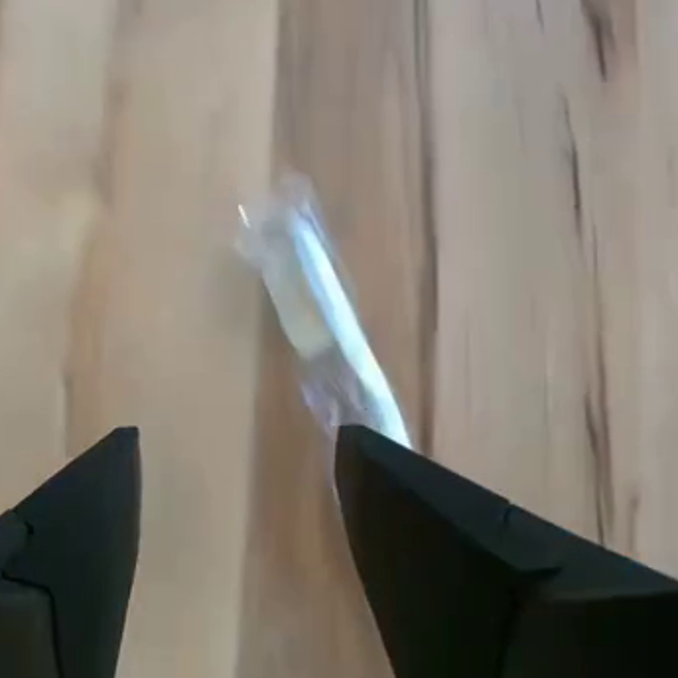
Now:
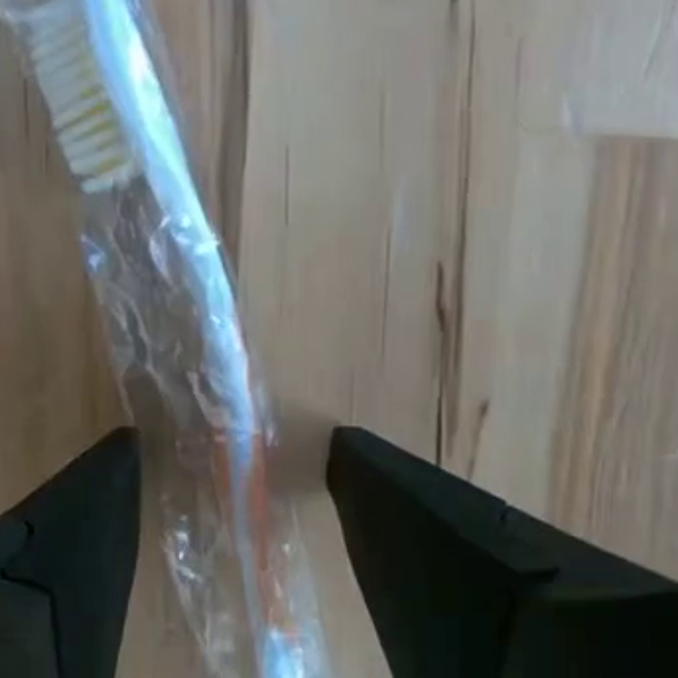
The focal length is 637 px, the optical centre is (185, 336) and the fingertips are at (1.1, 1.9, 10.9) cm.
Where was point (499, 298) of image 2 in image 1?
[639, 421]
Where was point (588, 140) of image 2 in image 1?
out of view
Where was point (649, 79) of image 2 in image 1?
out of view
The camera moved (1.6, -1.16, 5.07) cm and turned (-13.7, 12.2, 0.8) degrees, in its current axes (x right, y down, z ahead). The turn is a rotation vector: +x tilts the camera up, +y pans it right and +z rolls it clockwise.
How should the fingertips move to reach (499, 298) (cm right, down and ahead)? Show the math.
In image 1: (639, 421)
Lens distortion: too large to triangulate
Depth: about 9.7 cm
Right of the camera = (x - centre x) * depth / focal length = (499 - 185) * 9.7 / 637 = 4.8 cm
Down from the camera = (y - centre y) * depth / focal length = (298 - 336) * 9.7 / 637 = -0.6 cm
From the fingertips = (right, down, depth) - fingertips = (4.8, -0.6, 9.7) - (1.1, 1.9, 10.9) = (3.7, -2.5, -1.2) cm
Would closing now pinch that exact spot? no
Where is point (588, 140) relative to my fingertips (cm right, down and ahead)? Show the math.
In image 1: out of view, so can't triangulate
Depth: about 9.3 cm
Right of the camera = (x - centre x) * depth / focal length = (588 - 185) * 9.3 / 637 = 5.9 cm
Down from the camera = (y - centre y) * depth / focal length = (140 - 336) * 9.3 / 637 = -2.9 cm
From the fingertips = (right, down, depth) - fingertips = (5.9, -2.9, 9.3) - (1.1, 1.9, 10.9) = (4.8, -4.8, -1.6) cm
Would closing now pinch that exact spot? no
